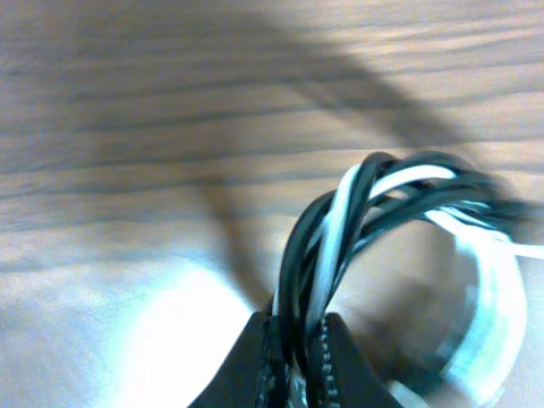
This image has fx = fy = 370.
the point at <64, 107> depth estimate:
0.132 m
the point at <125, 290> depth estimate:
0.141 m
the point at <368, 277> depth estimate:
0.163 m
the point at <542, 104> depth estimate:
0.175 m
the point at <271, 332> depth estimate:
0.083 m
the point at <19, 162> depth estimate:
0.130 m
